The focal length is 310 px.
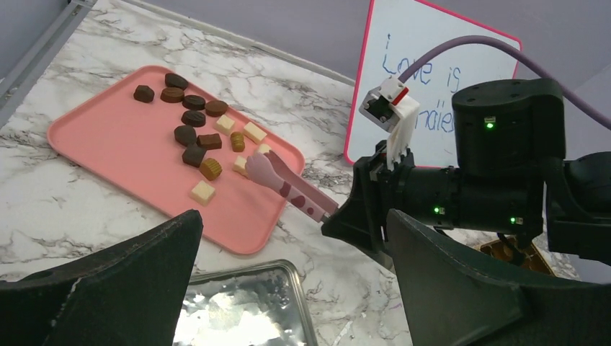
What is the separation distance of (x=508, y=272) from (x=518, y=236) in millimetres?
226

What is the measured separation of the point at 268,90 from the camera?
61.6 centimetres

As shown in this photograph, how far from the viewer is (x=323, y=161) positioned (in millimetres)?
570

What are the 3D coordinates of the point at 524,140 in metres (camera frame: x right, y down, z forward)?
(0.154, -0.026, 0.221)

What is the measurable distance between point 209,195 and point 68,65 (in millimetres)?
292

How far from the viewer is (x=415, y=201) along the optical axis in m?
0.286

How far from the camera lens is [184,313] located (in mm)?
340

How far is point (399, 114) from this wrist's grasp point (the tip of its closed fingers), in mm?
171

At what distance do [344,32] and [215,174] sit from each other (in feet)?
1.523

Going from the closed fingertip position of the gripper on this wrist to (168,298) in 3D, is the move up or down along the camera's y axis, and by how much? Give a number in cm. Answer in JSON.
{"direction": "down", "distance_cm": 2.5}

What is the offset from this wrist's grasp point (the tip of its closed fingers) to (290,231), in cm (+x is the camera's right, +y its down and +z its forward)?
(-1.9, 6.2, 30.9)

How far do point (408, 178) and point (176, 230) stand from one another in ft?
0.749

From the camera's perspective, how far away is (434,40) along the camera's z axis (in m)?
0.571

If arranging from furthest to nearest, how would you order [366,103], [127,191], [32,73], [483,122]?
[32,73]
[127,191]
[366,103]
[483,122]

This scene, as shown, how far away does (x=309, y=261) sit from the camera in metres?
0.444

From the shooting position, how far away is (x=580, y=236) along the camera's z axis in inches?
8.39

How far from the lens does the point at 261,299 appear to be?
0.382m

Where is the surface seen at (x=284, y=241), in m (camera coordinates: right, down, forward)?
(-0.033, 0.092, 0.446)

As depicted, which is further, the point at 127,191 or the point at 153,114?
the point at 153,114

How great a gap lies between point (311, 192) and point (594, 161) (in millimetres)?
263

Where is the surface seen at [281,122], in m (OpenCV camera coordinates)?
(-0.050, -0.101, 0.579)

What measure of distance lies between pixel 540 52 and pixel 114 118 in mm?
926

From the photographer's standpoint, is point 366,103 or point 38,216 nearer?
point 366,103

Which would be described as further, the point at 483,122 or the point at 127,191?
the point at 127,191

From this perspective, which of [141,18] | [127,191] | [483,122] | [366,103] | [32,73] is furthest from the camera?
[141,18]

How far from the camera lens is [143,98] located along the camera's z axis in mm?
465

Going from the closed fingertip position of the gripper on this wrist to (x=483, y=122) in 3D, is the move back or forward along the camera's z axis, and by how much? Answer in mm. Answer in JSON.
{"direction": "forward", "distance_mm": 74}
